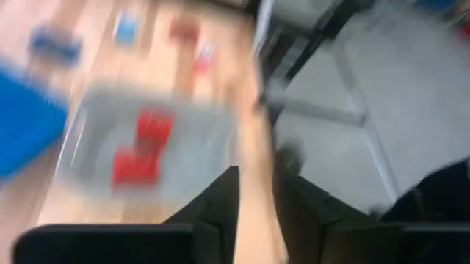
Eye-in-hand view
> Swinging the camera left or right would put the blue tray at pixel (33, 112) closer to the centre of view. Which is it?
1: right
2: left
2
> Does hugging the left side of the frame give less or more clearance from the blue tray at pixel (33, 112) than hugging the right side?
1: less
2: more
1
> If I pad the canvas so the red plug block at pixel (134, 165) ends up centred, which side needs no padding, left or right?
1: right
2: left
1
